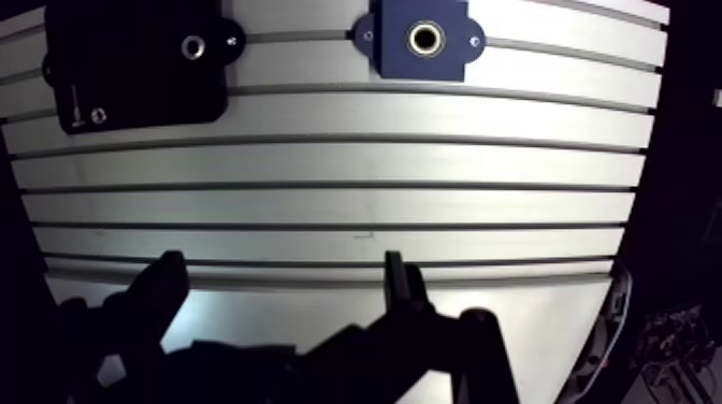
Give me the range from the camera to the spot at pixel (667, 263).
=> 1.658 m.
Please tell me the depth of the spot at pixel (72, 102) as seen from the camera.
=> 0.351 m.
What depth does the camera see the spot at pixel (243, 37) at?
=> 0.339 m.
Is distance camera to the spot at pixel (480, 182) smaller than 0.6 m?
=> Yes.
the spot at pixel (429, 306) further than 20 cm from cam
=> No.
